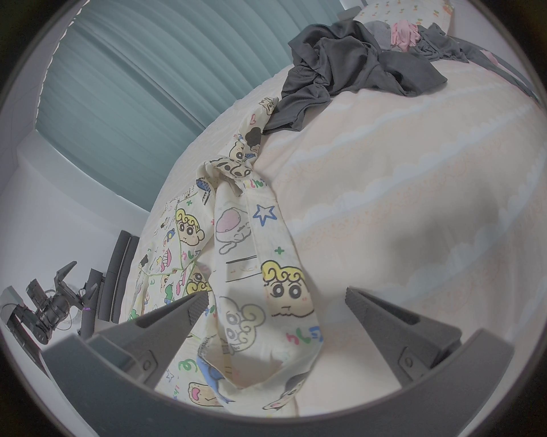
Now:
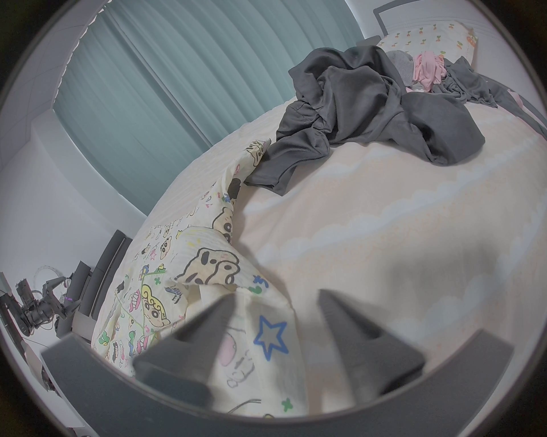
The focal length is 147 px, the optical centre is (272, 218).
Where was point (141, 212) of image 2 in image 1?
[144, 210]
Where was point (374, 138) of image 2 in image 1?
[362, 86]
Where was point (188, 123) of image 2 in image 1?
[178, 110]
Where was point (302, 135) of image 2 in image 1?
[306, 90]
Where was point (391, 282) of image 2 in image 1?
[390, 150]
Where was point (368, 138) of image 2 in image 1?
[357, 86]
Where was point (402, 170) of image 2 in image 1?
[384, 101]
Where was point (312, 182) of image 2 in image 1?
[321, 117]
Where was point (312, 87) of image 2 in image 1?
[310, 53]
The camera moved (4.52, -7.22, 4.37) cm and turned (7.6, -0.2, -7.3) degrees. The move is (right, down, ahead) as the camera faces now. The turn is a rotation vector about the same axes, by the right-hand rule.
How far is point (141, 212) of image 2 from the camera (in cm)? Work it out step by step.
Same point in image 1: (144, 210)
Lens distortion: too large to triangulate
Depth ≈ 184.3 cm
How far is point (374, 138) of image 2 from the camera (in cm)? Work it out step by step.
Same point in image 1: (362, 86)
Lens distortion: too large to triangulate
Depth ≈ 14.0 cm
